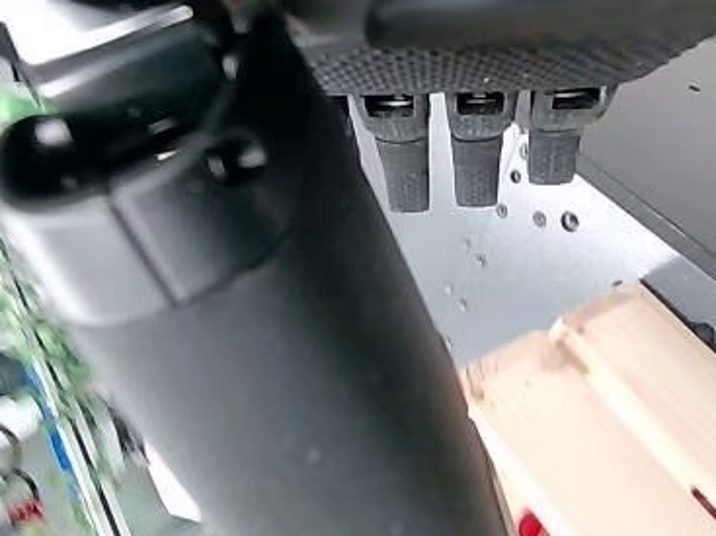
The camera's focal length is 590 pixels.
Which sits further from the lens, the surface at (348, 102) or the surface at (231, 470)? the surface at (348, 102)
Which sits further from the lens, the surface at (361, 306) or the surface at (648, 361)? the surface at (648, 361)
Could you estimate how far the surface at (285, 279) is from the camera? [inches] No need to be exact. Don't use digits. three inches
